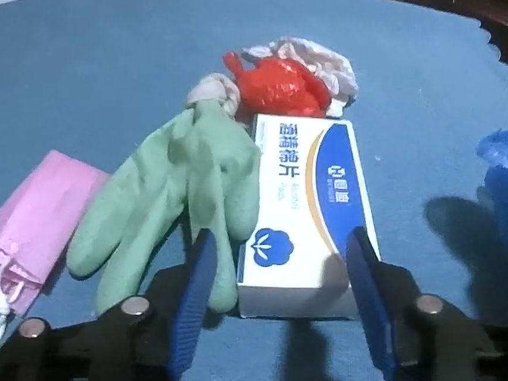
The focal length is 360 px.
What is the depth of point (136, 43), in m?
0.33
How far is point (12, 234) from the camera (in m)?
0.13
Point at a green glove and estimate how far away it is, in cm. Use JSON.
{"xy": [197, 165], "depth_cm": 17.3}
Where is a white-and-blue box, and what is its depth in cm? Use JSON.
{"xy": [292, 267], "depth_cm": 13.1}
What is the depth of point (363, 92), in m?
0.29
